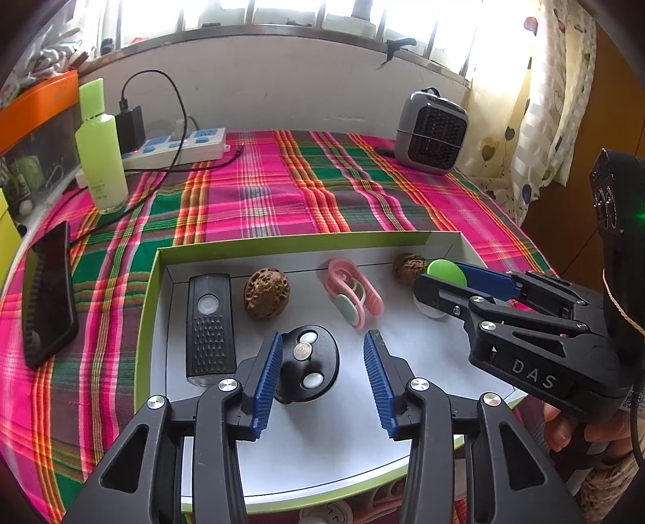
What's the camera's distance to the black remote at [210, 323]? 4.8 in from the camera.
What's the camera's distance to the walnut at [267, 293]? 5.3 in from the camera.
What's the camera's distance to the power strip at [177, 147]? 10.2 in from the camera.
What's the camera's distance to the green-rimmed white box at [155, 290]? 4.8 in from the camera.
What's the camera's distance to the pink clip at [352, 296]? 6.1 in from the camera.
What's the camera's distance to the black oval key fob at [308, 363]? 4.6 in from the camera.
